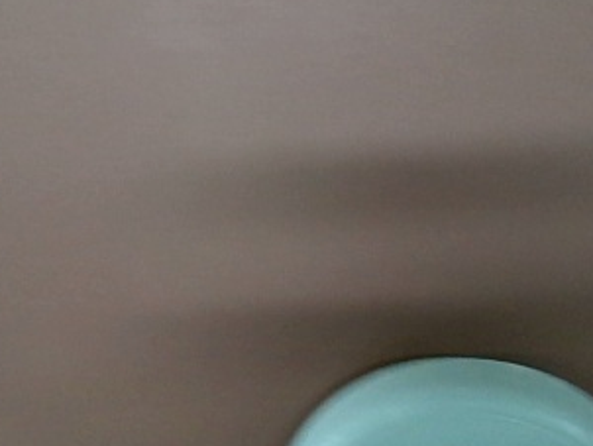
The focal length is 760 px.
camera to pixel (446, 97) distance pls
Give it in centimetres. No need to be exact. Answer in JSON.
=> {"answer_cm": 35}
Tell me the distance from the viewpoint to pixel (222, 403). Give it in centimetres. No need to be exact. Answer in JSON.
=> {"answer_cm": 39}
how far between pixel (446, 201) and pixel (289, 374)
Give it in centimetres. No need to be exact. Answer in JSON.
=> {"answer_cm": 11}
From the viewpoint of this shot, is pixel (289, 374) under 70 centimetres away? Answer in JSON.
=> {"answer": true}
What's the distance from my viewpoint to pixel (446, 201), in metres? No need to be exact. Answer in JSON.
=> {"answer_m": 0.36}
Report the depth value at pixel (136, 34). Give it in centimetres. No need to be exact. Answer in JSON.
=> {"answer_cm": 35}
